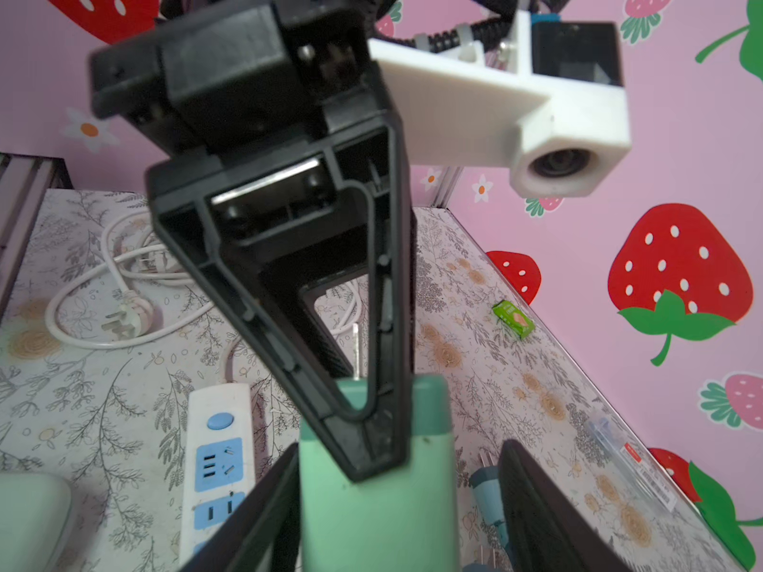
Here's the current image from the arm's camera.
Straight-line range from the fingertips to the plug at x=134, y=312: thirty-six centimetres.
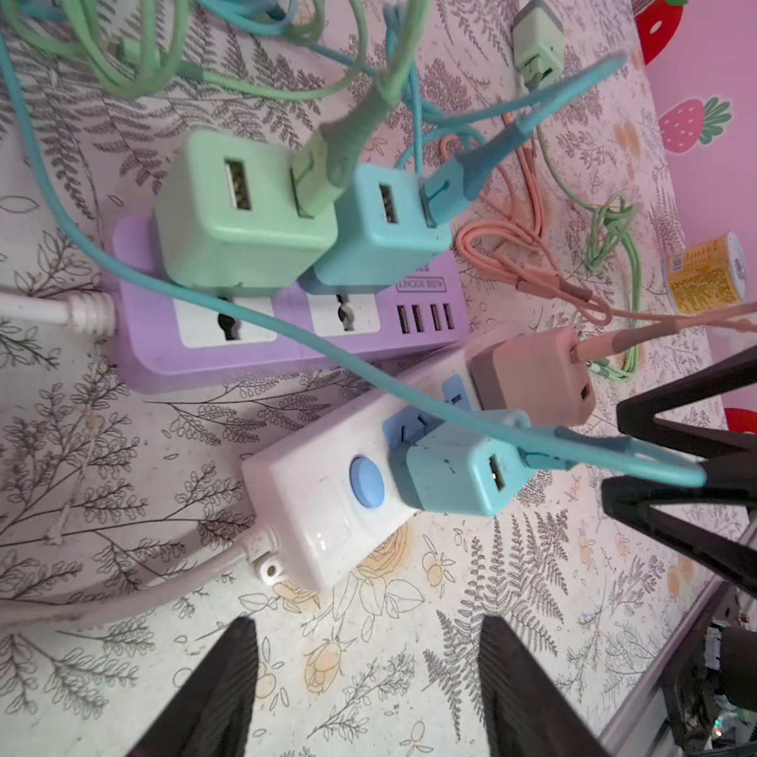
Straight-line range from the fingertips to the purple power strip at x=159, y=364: ten centimetres.
